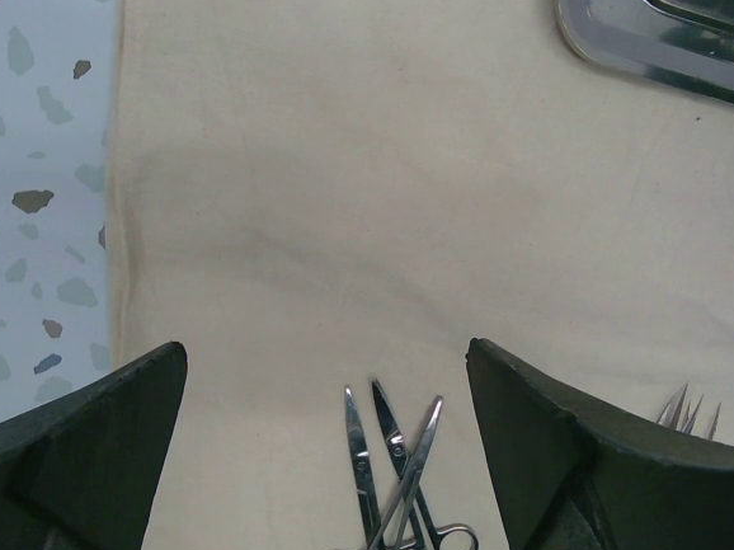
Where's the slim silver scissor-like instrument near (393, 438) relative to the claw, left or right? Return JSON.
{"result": "right"}
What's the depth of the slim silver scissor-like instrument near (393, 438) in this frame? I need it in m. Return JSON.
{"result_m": 0.277}
